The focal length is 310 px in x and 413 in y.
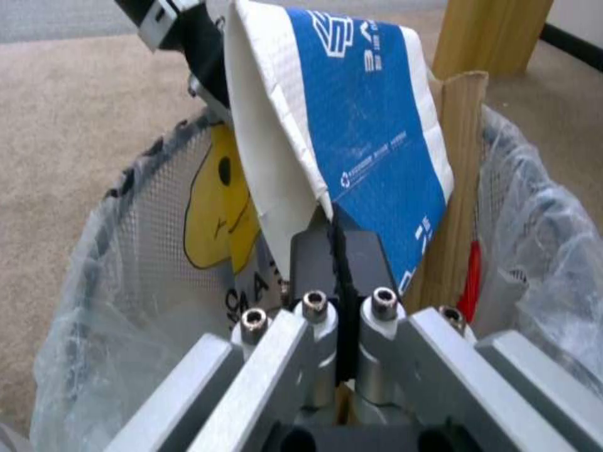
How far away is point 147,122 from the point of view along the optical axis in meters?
0.778

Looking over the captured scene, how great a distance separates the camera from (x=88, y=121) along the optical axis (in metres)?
0.768

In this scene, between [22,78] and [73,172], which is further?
[22,78]

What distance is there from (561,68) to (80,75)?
155.6 cm

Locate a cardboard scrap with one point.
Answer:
(461,189)

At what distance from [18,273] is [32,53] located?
773 millimetres

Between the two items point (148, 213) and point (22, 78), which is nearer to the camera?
point (148, 213)

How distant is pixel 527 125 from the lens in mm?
804

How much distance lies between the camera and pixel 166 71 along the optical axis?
0.934 meters

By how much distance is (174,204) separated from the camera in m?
0.167

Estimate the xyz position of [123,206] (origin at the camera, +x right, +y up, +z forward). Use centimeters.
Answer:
(-8.4, 0.6, 14.3)

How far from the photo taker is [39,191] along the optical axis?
61.8cm

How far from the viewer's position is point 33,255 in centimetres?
53.0

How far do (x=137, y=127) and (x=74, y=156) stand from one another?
14.6 cm

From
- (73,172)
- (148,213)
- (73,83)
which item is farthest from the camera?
(73,83)

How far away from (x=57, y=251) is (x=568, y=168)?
1.069 meters

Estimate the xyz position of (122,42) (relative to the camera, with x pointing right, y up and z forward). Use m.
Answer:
(-0.620, 0.473, 1.044)

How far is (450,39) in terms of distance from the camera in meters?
0.869

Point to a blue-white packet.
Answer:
(365, 126)
